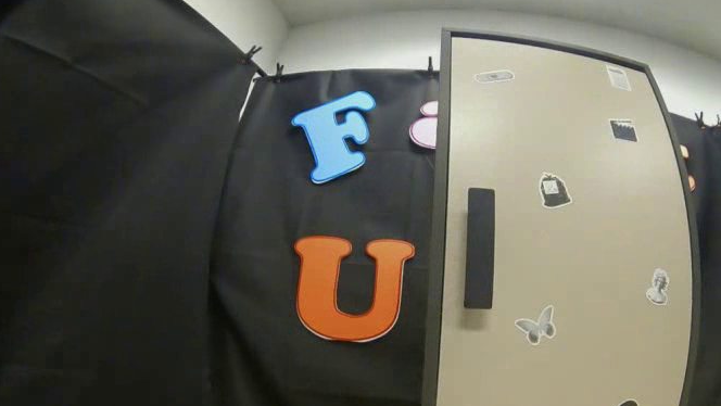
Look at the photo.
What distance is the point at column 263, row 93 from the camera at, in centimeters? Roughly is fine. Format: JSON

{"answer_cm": 115}

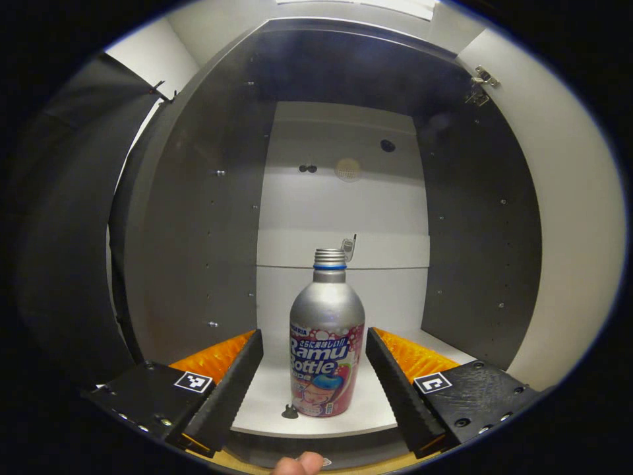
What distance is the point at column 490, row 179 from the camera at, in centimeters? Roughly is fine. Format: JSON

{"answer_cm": 20}

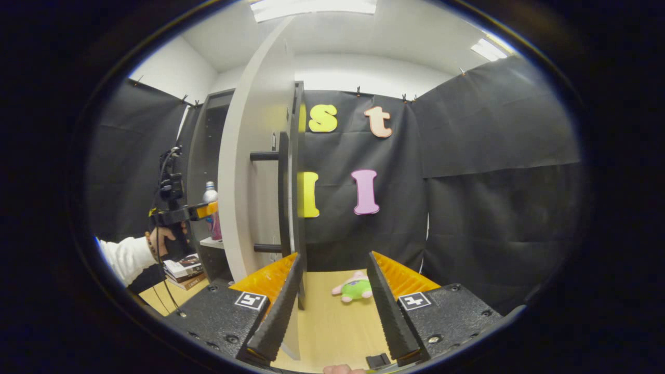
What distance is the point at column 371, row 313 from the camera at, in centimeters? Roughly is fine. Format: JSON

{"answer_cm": 50}

